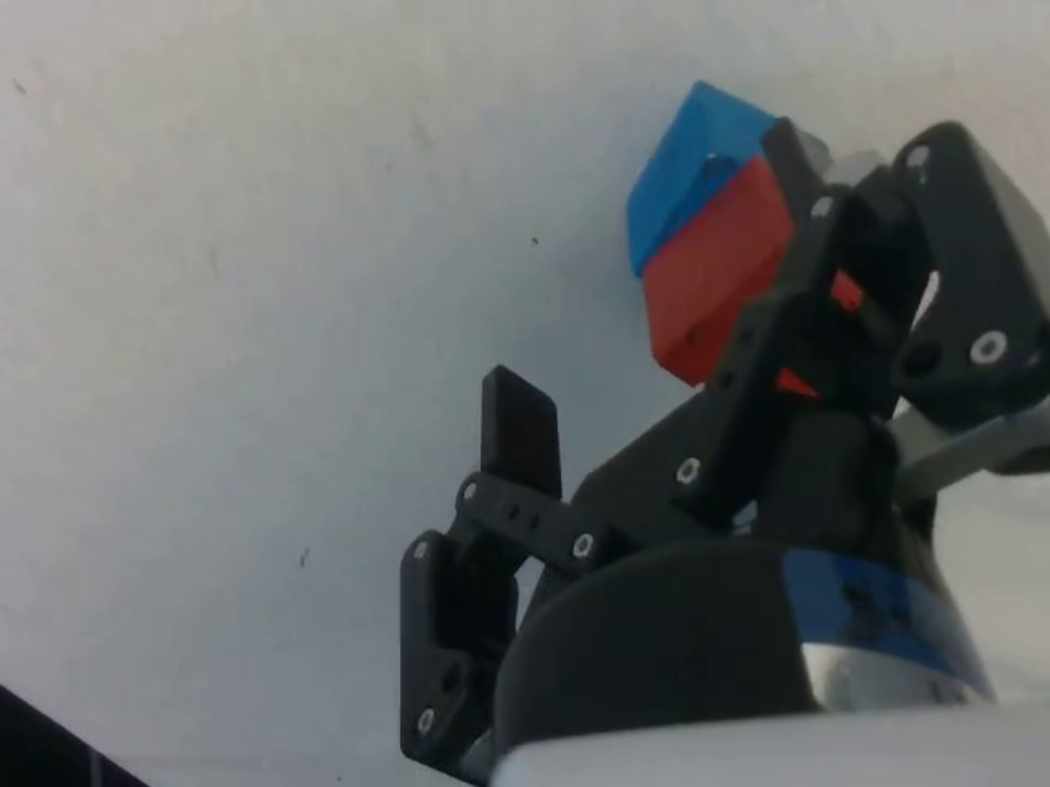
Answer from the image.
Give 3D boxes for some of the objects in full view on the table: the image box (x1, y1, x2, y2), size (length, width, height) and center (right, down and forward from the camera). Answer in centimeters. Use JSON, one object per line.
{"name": "blue block", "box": [627, 82, 776, 277], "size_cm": [5.4, 2.3, 5.2], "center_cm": [5.0, -7.2, 31.9]}

